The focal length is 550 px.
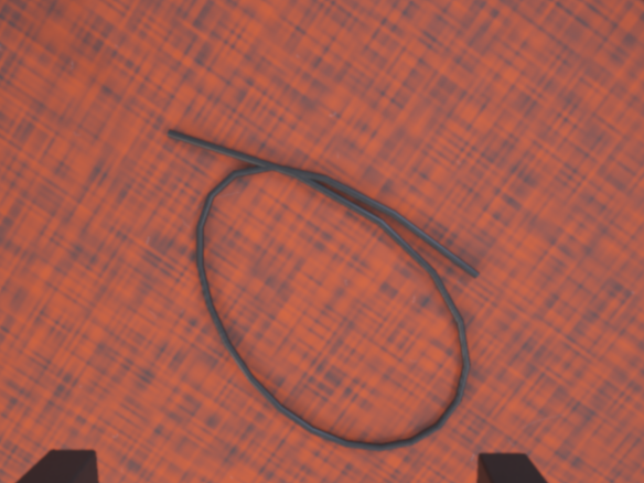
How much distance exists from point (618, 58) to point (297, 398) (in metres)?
0.24

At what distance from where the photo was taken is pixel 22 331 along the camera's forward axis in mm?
299

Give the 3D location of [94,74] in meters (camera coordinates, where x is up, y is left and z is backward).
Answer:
(0.085, 0.116, -0.277)

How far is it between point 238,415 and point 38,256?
0.14 m

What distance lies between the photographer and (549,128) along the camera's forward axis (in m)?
0.28

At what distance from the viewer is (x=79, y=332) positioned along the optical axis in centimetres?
29.9

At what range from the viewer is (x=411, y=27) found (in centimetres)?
27.1

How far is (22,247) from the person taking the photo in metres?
0.29

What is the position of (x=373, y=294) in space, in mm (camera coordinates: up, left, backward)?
(-29, -27, -293)

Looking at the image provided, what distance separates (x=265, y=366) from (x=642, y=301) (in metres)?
0.20

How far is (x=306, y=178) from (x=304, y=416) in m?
0.13

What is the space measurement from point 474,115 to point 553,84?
41 mm

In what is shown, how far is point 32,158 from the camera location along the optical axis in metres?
0.28

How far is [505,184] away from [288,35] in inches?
5.28

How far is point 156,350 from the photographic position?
0.30 m

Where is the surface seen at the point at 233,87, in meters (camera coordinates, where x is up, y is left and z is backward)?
(0.078, 0.045, -0.277)

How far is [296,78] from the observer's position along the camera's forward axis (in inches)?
10.86

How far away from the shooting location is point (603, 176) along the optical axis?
0.28m
